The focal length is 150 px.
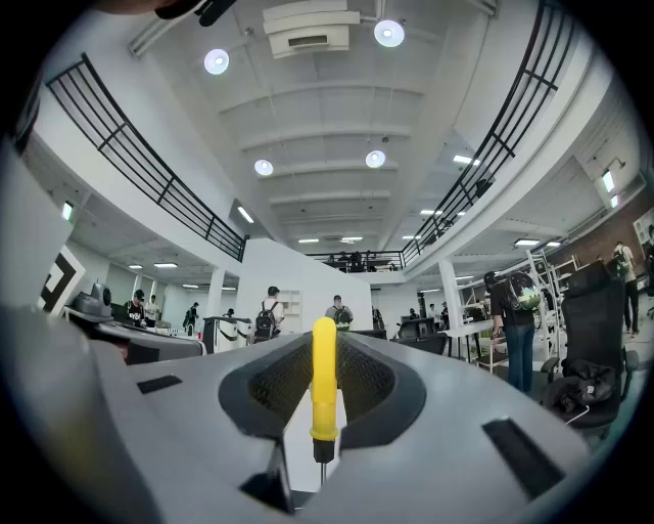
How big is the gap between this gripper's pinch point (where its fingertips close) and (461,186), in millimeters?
4033

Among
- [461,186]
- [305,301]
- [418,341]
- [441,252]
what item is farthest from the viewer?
[305,301]

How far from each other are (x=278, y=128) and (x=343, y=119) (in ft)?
6.070

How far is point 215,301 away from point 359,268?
471.1 centimetres

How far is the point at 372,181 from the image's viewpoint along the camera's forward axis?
202.83 inches

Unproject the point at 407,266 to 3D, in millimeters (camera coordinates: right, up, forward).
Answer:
(2625, -256, 4717)

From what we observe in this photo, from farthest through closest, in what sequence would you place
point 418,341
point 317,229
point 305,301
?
point 317,229, point 305,301, point 418,341

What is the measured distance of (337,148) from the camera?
4.163 metres

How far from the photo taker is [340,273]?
4.160 meters

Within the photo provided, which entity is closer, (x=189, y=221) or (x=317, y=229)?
(x=189, y=221)

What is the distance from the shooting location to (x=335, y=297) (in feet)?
10.746

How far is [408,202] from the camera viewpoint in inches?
184.67

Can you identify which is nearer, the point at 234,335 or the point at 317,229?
the point at 234,335

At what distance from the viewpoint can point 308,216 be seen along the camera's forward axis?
661.4 centimetres

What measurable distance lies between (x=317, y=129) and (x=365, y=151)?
1633 mm

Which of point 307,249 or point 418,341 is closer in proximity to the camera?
point 418,341

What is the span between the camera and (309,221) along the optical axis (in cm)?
688.2

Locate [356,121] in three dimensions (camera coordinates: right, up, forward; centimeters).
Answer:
(80.2, 382.0, 340.1)

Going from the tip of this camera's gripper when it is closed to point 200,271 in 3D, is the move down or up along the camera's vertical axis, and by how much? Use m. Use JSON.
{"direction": "down", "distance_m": 0.374}

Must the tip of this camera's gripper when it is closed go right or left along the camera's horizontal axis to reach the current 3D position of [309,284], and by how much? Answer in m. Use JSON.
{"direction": "left", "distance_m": 0.480}

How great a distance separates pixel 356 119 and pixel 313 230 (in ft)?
16.487

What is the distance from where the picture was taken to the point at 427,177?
142.56 inches

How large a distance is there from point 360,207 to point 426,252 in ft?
11.332

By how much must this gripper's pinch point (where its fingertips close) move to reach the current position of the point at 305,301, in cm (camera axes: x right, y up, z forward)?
(-57.3, -106.0, 380.9)

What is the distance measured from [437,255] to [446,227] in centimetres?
75.4

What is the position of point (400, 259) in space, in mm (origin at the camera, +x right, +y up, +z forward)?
(2706, -24, 5407)

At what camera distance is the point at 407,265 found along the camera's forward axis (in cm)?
477.1
